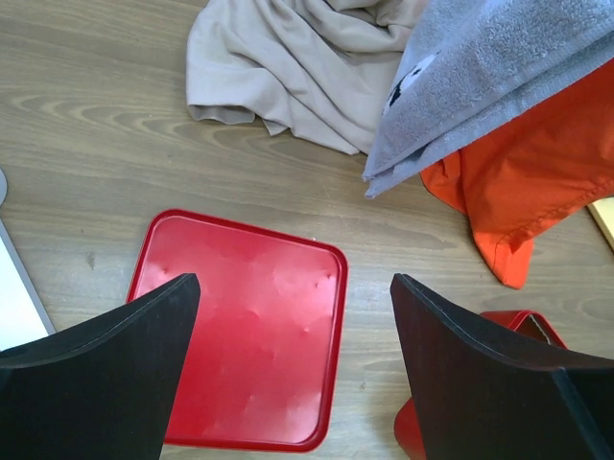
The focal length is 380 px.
Want the grey towel at (483, 59) farther from the image centre? Push it from which side, left or right?
Left.
If I add a logo on one half, which half makes it overlap the part of the grey towel at (483, 59), left or right?
Right.
